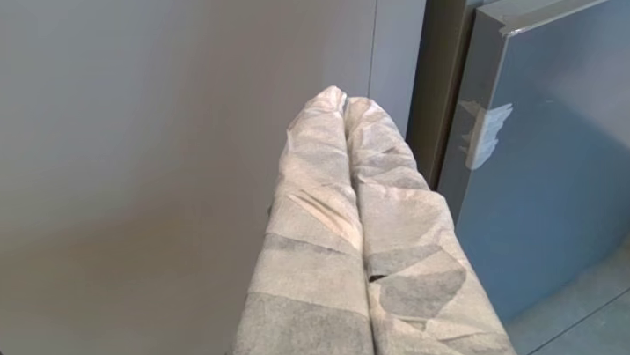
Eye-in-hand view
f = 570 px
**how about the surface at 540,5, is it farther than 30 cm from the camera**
Yep

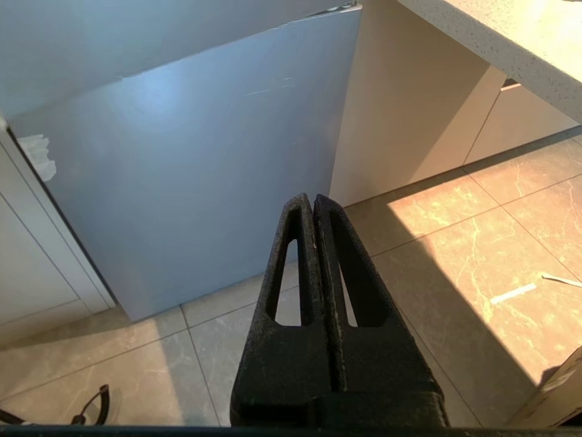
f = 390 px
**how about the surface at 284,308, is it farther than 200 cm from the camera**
Nope

